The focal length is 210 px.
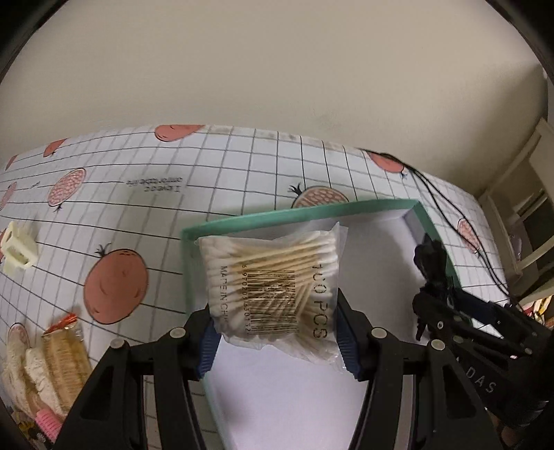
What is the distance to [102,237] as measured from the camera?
0.147 meters

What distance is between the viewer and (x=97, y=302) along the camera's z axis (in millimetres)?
121

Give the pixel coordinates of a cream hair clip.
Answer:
[16,249]

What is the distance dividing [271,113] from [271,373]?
0.960 ft

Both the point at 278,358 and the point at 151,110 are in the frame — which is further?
the point at 151,110

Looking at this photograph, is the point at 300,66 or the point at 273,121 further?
the point at 273,121

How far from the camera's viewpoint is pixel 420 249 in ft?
0.496

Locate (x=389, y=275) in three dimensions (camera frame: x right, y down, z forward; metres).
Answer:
(0.102, 0.033, 0.170)

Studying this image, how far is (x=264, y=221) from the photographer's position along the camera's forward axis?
0.153 m

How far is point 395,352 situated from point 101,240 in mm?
224

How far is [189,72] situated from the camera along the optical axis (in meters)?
0.196

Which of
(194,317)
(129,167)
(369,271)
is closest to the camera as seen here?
(194,317)

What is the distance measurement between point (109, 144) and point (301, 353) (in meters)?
0.326

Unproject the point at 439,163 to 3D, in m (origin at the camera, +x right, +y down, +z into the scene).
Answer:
(0.316, -0.145, 0.302)

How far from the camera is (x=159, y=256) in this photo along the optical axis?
0.151 meters

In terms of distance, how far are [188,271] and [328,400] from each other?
5.23 inches

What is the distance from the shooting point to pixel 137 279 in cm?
13.8

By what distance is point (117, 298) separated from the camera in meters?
0.127
